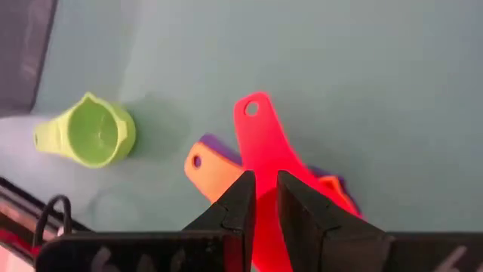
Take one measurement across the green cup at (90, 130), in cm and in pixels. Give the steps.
True size: about 8.6 cm
Edge pixels: (53, 118), (134, 145)
Apparent size = sqrt((134 - 53)^2 + (145 - 118)^2) = 85 px
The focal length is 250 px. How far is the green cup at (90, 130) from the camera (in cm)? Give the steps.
Distance from the camera = focal length * true size / apparent size = 250 * 8.6 / 85 = 25.3 cm
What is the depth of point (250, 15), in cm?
21.3
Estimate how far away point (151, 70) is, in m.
0.243
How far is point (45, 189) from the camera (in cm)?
28.5
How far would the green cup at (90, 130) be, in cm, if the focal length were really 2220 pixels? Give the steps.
Distance from the camera = focal length * true size / apparent size = 2220 * 8.6 / 85 = 224.6 cm
